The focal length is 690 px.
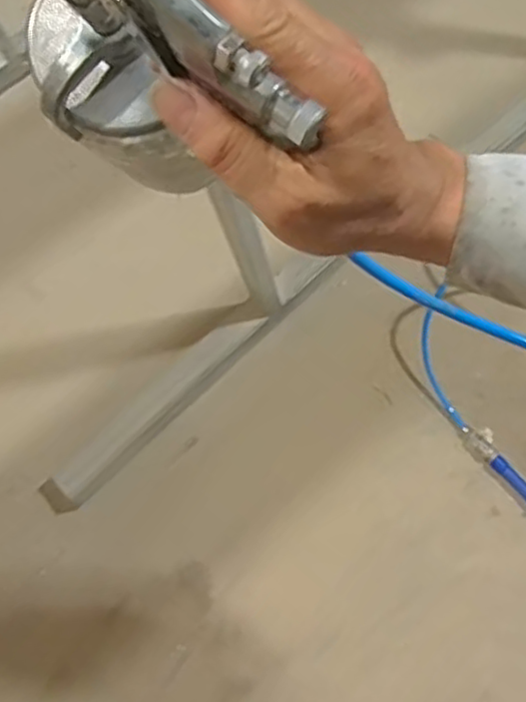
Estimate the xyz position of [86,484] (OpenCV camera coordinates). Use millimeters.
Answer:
(-254, 191, 1039)

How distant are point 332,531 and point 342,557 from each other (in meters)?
0.037

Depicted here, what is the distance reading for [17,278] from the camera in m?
1.196

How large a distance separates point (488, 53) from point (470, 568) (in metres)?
0.929

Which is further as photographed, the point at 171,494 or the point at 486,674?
the point at 171,494

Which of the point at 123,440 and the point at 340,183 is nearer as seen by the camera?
the point at 340,183

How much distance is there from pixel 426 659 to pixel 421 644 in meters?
0.018

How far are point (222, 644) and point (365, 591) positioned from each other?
0.206m

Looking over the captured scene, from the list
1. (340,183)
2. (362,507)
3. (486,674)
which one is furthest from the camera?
(362,507)

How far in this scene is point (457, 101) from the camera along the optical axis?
131.4 centimetres

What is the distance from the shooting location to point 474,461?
1005mm

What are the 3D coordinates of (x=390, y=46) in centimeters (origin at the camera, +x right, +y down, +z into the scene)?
(25.1, -59.7, 129.2)

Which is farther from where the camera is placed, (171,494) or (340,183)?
(171,494)

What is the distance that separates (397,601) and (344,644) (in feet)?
0.296

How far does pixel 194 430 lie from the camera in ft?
3.464

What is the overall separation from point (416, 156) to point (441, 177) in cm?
1.5

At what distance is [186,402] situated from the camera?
106.9cm

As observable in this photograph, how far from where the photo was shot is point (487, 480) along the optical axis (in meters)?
0.995

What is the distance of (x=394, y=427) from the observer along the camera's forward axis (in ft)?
3.414

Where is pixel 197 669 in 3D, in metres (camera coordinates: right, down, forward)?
(-0.085, 0.423, 0.973)

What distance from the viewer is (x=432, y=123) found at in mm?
1337

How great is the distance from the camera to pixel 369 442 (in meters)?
1.042

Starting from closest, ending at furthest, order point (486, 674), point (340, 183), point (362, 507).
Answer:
point (340, 183) → point (486, 674) → point (362, 507)
